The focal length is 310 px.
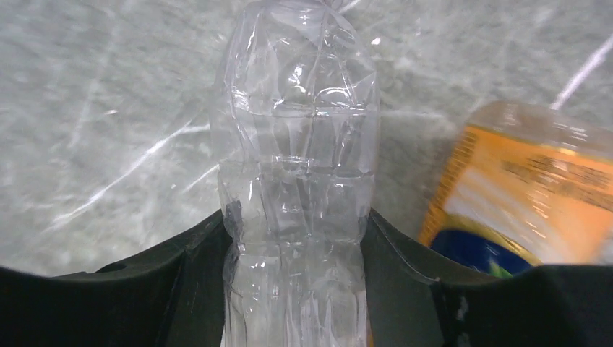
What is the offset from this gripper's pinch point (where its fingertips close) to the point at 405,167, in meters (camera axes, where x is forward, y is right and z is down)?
(0.030, 0.059, -0.021)

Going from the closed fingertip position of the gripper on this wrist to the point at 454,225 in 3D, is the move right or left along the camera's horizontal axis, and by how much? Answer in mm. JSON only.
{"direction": "right", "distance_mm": 68}

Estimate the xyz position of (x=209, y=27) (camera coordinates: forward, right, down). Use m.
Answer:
(0.172, -0.057, -0.080)

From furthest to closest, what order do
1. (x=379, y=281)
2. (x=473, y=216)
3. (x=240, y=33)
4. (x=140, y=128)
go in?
(x=140, y=128) → (x=240, y=33) → (x=473, y=216) → (x=379, y=281)

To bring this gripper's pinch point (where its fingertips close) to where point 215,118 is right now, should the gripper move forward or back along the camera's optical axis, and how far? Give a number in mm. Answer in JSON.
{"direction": "forward", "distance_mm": 20}

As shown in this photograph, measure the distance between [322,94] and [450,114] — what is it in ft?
0.25

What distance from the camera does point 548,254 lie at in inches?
4.73

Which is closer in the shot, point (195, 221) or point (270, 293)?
point (270, 293)

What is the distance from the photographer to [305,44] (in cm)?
15.1

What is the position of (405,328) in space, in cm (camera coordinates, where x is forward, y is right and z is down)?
(7.1, 2.1, 3.6)

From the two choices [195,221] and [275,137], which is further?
[195,221]

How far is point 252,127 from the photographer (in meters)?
0.14

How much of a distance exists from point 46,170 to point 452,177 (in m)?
0.23

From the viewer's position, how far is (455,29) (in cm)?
16.7

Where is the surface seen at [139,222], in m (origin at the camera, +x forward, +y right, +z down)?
(0.192, -0.106, 0.031)

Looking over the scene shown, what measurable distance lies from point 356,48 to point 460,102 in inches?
2.55

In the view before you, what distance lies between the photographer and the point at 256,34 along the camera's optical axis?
15.2 centimetres

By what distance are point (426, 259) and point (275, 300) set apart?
3.13 inches

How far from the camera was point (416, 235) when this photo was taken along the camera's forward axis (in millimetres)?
185

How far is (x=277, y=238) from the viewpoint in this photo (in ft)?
0.46

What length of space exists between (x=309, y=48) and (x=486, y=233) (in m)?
0.11

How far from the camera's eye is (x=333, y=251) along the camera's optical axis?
13.9 cm

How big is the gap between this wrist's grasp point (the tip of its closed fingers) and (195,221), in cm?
7.8

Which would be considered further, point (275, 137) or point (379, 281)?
point (275, 137)

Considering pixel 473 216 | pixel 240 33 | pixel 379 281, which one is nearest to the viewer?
pixel 379 281

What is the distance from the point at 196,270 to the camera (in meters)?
0.09

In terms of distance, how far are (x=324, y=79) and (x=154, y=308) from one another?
118 mm
